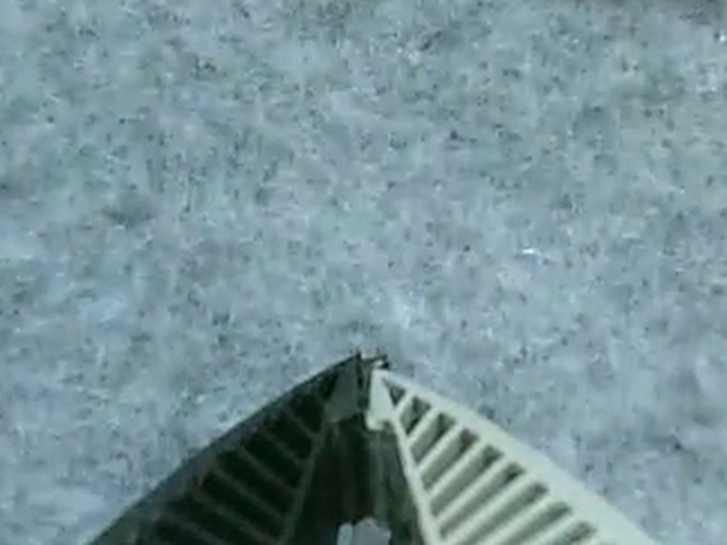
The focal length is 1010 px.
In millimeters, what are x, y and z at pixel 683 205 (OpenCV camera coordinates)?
(43, -9, 133)

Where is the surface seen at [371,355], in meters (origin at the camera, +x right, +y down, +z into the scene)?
(0.001, 0.011, 0.134)

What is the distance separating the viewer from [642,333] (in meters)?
0.132

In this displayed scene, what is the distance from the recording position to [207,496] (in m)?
0.104

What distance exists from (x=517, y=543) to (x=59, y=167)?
8.0cm

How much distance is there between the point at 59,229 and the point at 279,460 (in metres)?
0.048

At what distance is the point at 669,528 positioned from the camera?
131 millimetres

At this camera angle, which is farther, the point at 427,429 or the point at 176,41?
the point at 176,41

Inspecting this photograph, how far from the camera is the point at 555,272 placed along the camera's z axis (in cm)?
13.4

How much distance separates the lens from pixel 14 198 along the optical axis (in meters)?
0.138

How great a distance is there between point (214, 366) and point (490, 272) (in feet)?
0.127

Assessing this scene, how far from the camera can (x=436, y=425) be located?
0.381 feet

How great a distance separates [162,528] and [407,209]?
0.055m

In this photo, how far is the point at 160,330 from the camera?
137 mm

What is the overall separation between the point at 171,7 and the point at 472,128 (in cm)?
4.4

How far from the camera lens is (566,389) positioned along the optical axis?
133 mm

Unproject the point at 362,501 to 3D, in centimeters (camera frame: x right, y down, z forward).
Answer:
(0.0, 2.7, 12.1)

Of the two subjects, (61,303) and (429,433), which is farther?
(61,303)

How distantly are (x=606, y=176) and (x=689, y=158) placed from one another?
0.011 meters

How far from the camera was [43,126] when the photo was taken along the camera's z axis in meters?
0.138
